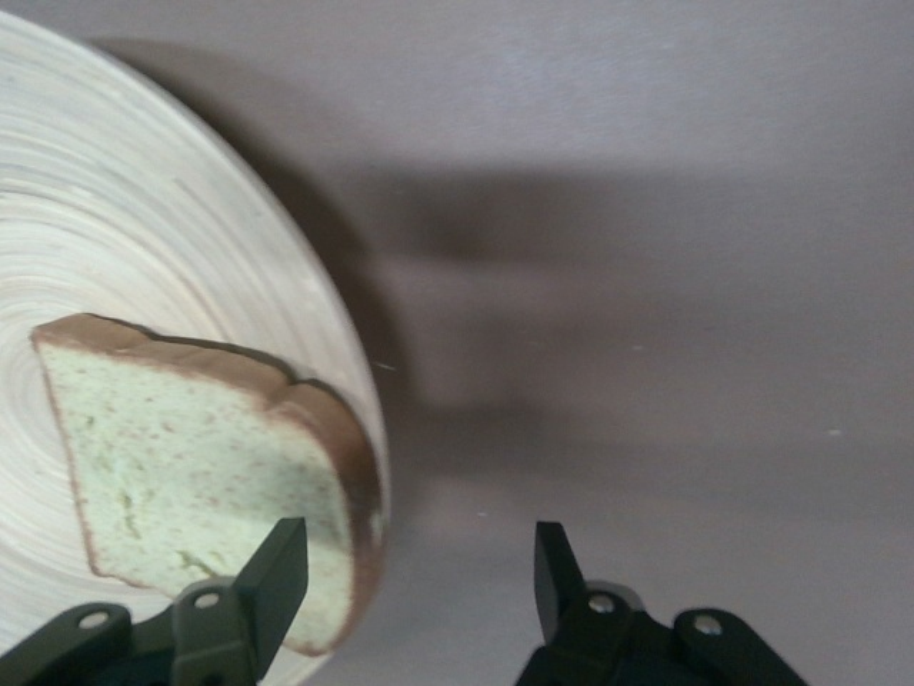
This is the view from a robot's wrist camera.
Q1. Work out how far left or right the plate near (129, 243) is from the claw. I need it in centimeters.
A1. Probably 10.8 centimetres to the left.

Q2. What's the range from the camera to the plate near (129, 243)? I need it in centimeters.
A2. It's roughly 19.8 centimetres from the lens.

Q3. in my own camera frame should I move up or down so I'm pointing straight at the plate near (129, 243)
A3. Move up in the image.

